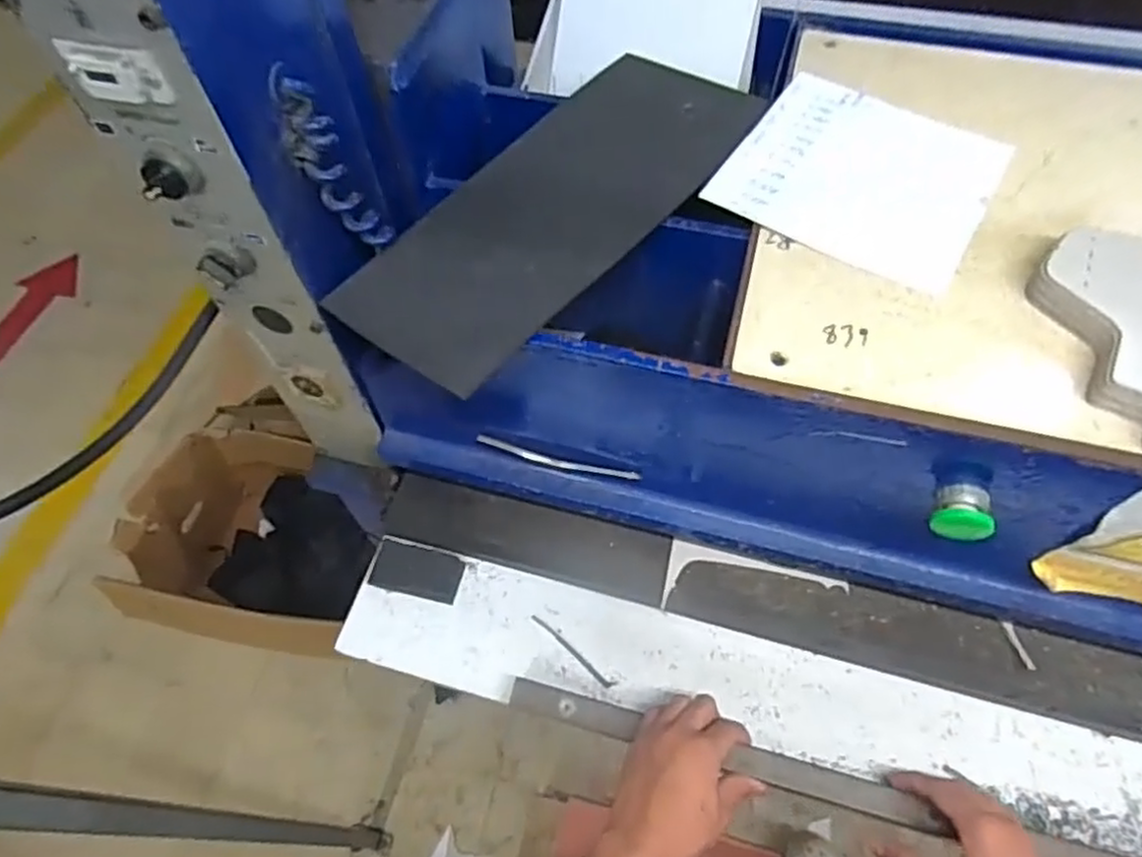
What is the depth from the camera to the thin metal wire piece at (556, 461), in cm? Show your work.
Opposite edges: (475, 440), (639, 480)
Real size parallel to the image plane ~ 14.8 cm
Size in the image = sqrt((639 - 475)**2 + (480 - 440)**2) = 169 px
Focal length ~ 710 px
Depth = focal length * real size / size in the image = 710 * 14.8 / 169 = 62.2 cm
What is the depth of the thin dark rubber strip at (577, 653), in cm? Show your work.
Opposite edges: (532, 615), (613, 687)
Real size parallel to the image plane ~ 10.0 cm
Size in the image = sqrt((613 - 532)**2 + (687 - 615)**2) = 108 px
Depth = focal length * real size / size in the image = 710 * 10.0 / 108 = 65.7 cm
